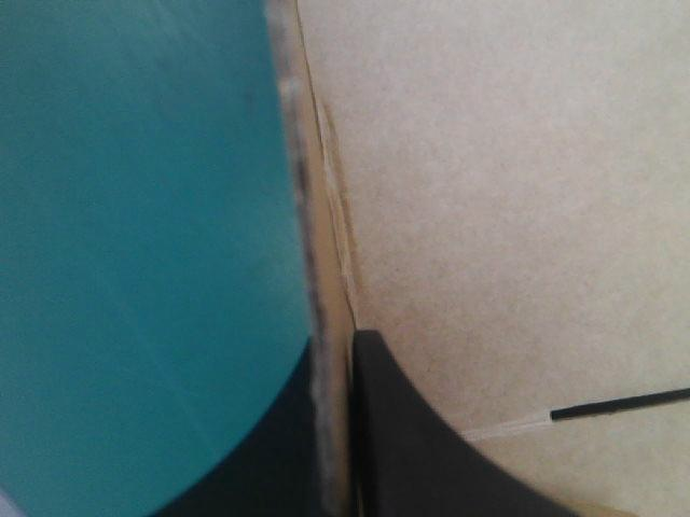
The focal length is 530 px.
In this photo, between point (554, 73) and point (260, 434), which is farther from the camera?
point (554, 73)

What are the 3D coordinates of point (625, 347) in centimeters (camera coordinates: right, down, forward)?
(10.7, 4.4, 20.3)

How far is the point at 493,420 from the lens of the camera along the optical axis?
0.228 m

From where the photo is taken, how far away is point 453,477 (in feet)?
0.214

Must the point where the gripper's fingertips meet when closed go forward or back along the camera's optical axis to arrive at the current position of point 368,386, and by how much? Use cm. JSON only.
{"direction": "back", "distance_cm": 2.9}

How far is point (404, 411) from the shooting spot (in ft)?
0.273

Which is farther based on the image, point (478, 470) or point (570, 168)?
point (570, 168)

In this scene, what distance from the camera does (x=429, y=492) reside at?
0.062 meters

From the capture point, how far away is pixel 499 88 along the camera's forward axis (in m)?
0.189

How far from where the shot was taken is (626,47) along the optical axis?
0.175 metres

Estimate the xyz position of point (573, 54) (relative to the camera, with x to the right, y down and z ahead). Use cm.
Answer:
(7.8, -5.9, 18.0)

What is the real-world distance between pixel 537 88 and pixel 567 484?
16.3cm

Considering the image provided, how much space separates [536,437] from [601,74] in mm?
146

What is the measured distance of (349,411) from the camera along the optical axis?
11.0 centimetres

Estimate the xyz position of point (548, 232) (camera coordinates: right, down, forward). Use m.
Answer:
(0.077, 0.000, 0.199)

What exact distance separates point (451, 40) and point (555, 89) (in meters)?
0.040

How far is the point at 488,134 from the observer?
7.67 inches

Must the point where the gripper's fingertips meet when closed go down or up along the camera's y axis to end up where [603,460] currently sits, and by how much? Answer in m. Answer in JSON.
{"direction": "down", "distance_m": 0.061}

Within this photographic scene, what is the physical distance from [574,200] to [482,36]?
0.220 feet

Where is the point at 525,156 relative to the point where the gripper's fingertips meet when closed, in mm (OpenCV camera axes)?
(65, -59, 73)

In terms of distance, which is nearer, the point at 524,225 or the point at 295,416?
the point at 295,416

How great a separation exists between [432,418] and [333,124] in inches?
5.83

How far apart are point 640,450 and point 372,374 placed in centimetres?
17.4

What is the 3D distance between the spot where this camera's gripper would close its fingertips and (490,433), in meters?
0.138

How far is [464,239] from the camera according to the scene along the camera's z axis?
0.209 meters
